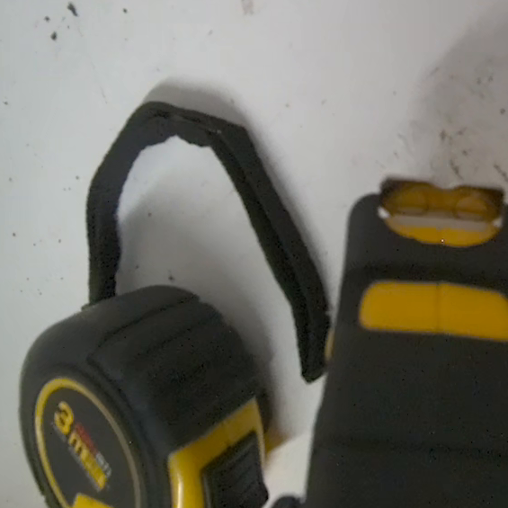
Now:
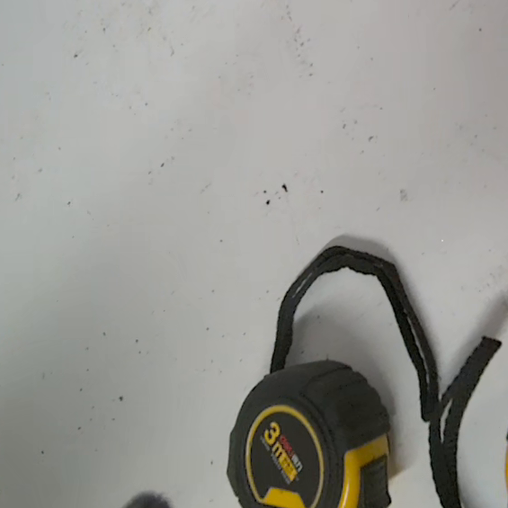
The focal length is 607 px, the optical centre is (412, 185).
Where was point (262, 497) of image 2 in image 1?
[70, 506]
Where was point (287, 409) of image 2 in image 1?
[74, 385]
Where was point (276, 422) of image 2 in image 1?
[66, 402]
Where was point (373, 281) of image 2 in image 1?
[212, 158]
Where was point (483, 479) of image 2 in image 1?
hidden
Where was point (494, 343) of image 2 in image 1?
hidden
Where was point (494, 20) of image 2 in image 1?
out of view
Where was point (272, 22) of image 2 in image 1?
out of view
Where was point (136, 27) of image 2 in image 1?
out of view
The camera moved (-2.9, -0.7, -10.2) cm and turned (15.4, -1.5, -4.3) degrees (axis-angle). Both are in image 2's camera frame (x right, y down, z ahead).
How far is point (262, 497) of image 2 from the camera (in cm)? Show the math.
Same point in image 1: (70, 506)
Lens distortion: small, but non-square pixels can throw off triangulation
Depth ≈ 22.7 cm
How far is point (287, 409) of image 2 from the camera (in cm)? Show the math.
Same point in image 1: (74, 385)
Lens distortion: small, but non-square pixels can throw off triangulation
Depth ≈ 22.3 cm
